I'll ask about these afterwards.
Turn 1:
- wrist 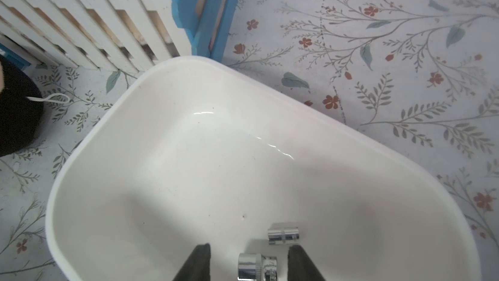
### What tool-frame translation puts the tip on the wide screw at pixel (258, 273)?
right: 0.008 m, down: 0.067 m, forward: 0.036 m

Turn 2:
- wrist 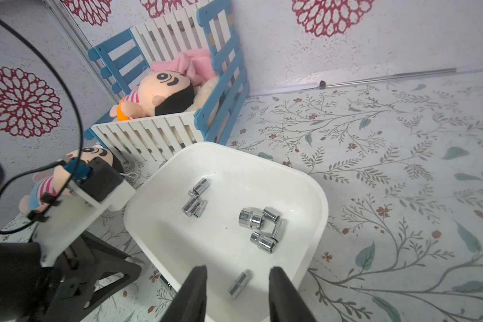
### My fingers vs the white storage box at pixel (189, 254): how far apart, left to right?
left: 0.067 m

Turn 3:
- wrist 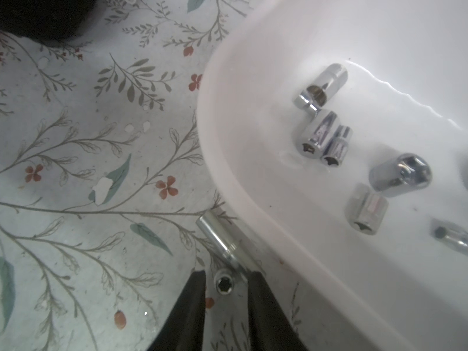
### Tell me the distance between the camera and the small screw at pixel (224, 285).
0.112 m

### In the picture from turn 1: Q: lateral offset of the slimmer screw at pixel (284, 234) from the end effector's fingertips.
right: 0.030 m

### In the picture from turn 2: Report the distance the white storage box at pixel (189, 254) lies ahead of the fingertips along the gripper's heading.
0.128 m

